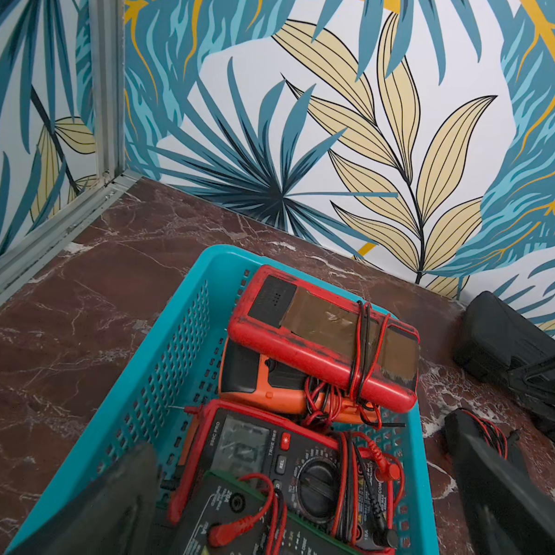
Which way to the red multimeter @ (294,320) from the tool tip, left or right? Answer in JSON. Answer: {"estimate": "left"}
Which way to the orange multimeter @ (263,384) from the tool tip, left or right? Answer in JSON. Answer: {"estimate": "left"}
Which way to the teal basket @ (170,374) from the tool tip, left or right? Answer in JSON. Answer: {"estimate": "left"}
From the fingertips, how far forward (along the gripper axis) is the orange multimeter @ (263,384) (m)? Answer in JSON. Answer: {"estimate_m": 0.161}
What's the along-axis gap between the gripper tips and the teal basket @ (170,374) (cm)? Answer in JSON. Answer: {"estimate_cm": 16.4}
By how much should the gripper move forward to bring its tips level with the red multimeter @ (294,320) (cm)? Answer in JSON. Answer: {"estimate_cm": 18.7}
